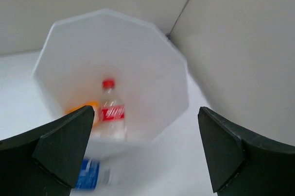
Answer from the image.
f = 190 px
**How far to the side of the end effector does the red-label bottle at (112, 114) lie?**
left 0.097 metres

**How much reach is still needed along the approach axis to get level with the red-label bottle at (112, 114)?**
approximately 0.175 metres

